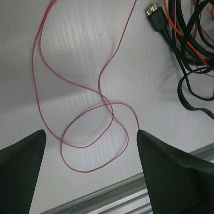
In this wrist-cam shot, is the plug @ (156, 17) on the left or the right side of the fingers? right
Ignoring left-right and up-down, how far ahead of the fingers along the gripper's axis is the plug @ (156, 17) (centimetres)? 10.9 centimetres
